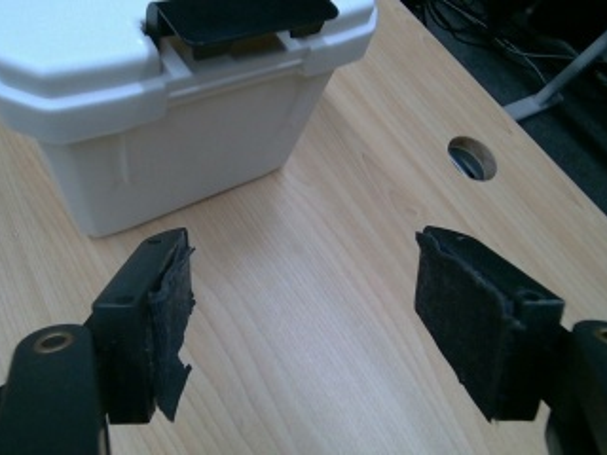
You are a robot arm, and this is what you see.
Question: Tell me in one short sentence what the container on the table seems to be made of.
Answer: It seems to be made of hard plastic.

Question: Give the depth of the box at pixel (162, 124) relative to the camera.
Answer: 18.8 centimeters

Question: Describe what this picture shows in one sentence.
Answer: A robot gripper's two black, worn-padded fingers are open above a light wood-patterned table, with a white lidded container with a black latch or handle behind them and a round hole in the tabletop to the right.

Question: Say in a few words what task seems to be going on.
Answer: Possibly reaching for the white container

